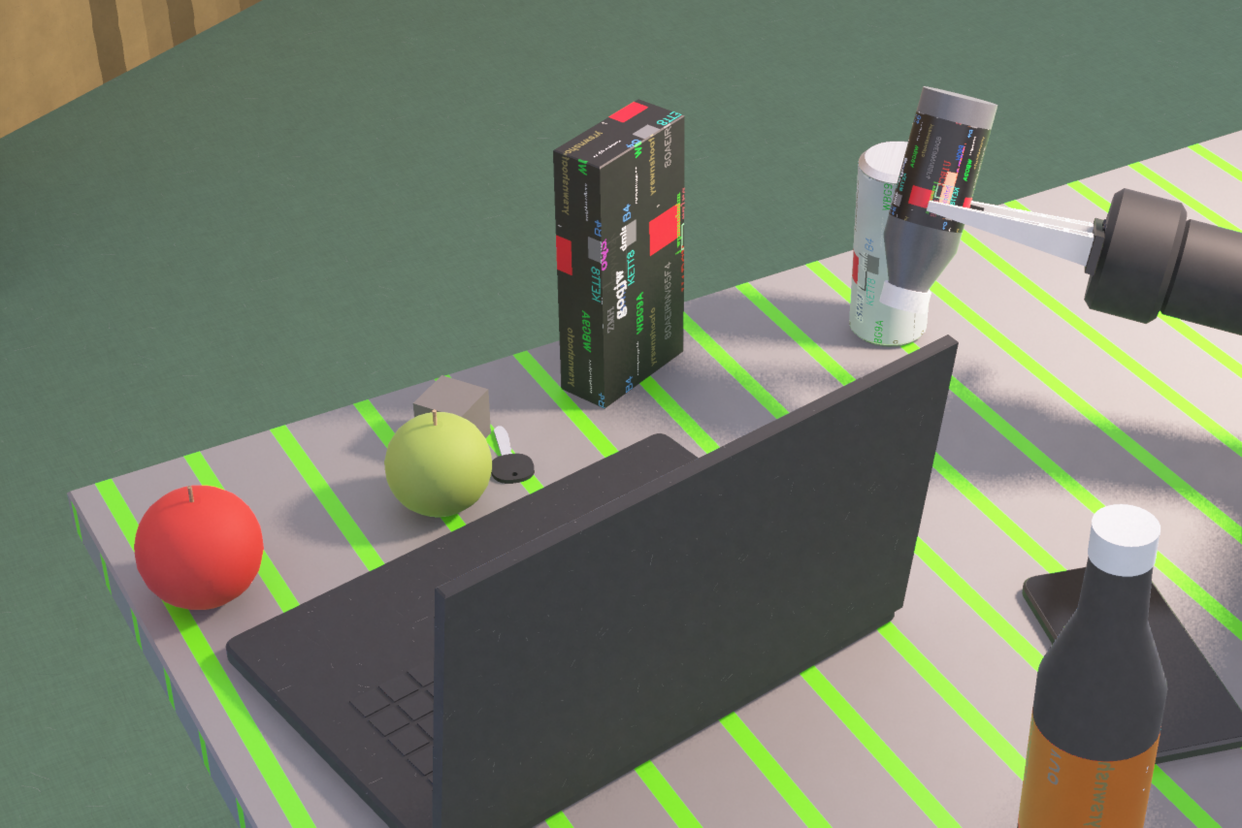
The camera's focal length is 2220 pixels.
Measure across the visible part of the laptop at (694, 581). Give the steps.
Actual span ≈ 36.3 cm
Edges: (324, 759), (932, 467)
Span in the image = √((932 − 324)² + (759 − 467)²) = 674 px
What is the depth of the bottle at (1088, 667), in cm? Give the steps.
Actual span ≈ 5.7 cm
Edges: (1040, 661), (1165, 679)
Span in the image = √((1165 − 1040)² + (679 − 661)²) = 126 px
Distance from the camera = focal length × actual span / span in the image = 2220 × 5.7 / 126 = 100.4 cm
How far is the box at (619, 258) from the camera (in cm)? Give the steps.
Actual span ≈ 19.1 cm
Edges: (619, 111), (619, 398)
Span in the image = 398 − 111 = 287 px
Distance from the camera = focal length × actual span / span in the image = 2220 × 19.1 / 287 = 147.7 cm
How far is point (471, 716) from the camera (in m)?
1.06
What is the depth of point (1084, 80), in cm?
386.6
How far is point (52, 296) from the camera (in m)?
3.34
